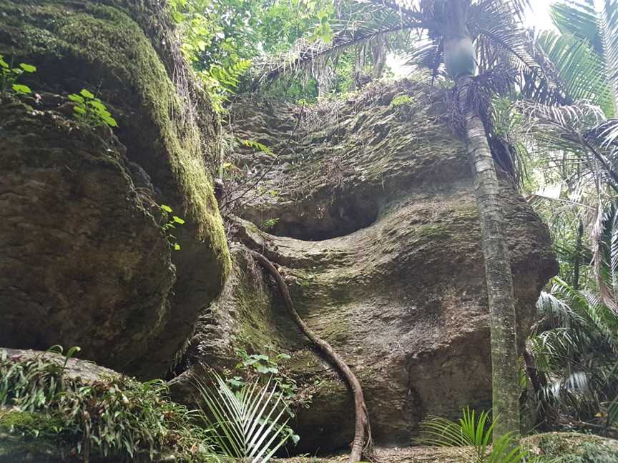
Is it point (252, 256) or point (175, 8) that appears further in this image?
point (252, 256)

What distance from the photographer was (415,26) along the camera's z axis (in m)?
6.65

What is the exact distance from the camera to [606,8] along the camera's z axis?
327 inches

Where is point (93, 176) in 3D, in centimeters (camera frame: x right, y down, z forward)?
(-135, -35, 279)

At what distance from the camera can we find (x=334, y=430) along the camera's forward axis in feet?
16.9

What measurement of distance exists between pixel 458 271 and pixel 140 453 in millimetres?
4253

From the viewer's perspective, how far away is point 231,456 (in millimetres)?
3107

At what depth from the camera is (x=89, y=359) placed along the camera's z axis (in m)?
3.24

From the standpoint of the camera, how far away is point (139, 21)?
11.3 ft

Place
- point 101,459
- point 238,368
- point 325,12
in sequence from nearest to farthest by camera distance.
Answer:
point 101,459 < point 238,368 < point 325,12

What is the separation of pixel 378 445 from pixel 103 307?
3.49m

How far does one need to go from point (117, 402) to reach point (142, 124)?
179 cm

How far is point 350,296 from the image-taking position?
6.28 metres

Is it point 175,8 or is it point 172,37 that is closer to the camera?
point 172,37

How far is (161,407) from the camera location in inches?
108

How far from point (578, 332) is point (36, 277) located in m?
8.85

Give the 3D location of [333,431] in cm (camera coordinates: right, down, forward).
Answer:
(29, 231, 516)

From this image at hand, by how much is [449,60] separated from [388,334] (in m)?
3.79

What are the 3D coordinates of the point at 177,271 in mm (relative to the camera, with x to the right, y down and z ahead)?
(-1127, 345, 3811)

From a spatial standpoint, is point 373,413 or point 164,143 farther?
point 373,413

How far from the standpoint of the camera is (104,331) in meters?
3.22

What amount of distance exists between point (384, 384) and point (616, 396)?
14.9ft

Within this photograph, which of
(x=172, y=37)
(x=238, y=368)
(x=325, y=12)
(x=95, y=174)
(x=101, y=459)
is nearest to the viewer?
(x=101, y=459)
